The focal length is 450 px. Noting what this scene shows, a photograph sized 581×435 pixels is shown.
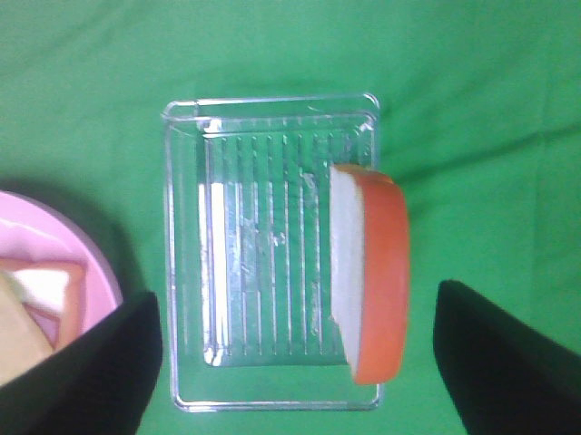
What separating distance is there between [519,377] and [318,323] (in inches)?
10.12

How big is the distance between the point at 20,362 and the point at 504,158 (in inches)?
14.12

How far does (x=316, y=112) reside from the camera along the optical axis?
0.323 metres

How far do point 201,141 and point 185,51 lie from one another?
0.065m

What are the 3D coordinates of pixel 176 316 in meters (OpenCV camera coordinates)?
(-0.084, 0.086, 0.337)

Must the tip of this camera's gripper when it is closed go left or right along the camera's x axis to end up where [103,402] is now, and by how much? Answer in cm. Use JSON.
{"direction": "left", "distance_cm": 3.6}

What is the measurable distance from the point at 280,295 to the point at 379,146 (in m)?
0.130

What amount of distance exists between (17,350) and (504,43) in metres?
0.390

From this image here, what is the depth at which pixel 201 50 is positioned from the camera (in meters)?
0.325

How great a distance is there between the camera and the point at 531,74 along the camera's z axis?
1.028ft

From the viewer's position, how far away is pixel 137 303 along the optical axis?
0.351 ft

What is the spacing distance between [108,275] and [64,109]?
0.126 metres

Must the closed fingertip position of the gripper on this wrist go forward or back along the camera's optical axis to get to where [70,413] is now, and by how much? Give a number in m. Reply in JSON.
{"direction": "back", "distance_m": 0.046}

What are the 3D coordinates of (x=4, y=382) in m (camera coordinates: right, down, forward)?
(-0.195, 0.123, 0.311)

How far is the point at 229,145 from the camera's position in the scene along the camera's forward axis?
328mm

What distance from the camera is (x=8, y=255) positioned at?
0.335 meters

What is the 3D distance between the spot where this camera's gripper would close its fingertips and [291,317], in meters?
0.218

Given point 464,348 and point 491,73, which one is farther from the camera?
point 491,73

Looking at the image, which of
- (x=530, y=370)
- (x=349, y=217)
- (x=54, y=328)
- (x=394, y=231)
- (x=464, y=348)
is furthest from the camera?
(x=54, y=328)

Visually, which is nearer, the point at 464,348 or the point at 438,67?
the point at 464,348

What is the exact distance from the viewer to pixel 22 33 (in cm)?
33.0

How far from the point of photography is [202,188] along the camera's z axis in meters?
0.331

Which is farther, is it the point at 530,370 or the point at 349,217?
the point at 349,217

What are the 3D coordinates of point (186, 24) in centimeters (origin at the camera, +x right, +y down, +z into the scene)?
(-7.4, -12.5, 32.4)

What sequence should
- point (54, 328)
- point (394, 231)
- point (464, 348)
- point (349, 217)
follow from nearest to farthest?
point (464, 348), point (394, 231), point (349, 217), point (54, 328)

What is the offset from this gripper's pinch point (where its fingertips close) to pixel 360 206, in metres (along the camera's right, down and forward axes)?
(0.031, -0.029, 0.079)

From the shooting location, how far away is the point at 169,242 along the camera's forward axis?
334mm
